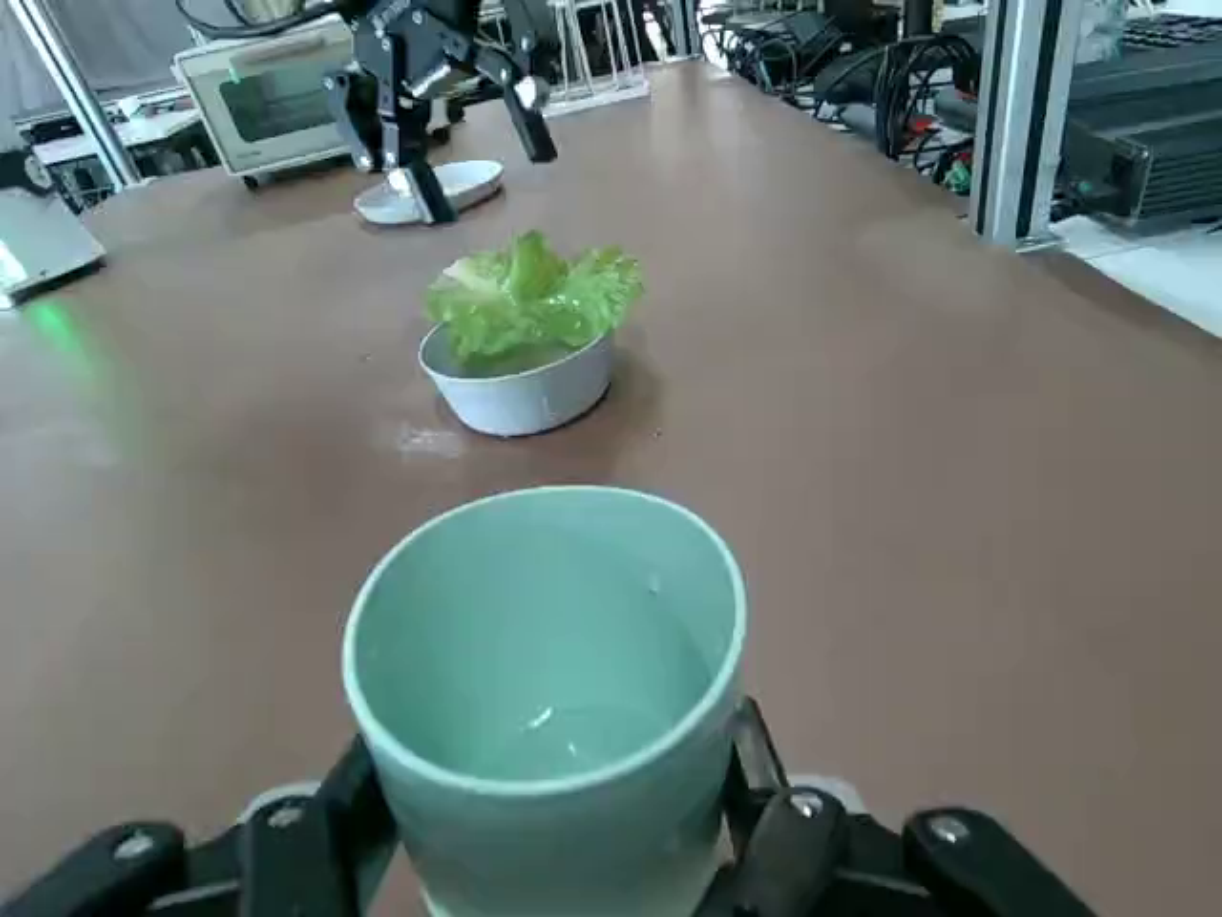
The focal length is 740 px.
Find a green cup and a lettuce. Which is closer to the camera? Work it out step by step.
Green cup: at (545, 640), depth ≈ 15.8 cm
Lettuce: at (510, 300), depth ≈ 46.4 cm
Depths: 15.8 < 46.4
Closer: green cup
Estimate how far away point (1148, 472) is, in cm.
31.7
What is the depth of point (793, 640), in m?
0.28
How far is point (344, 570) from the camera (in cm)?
36.3
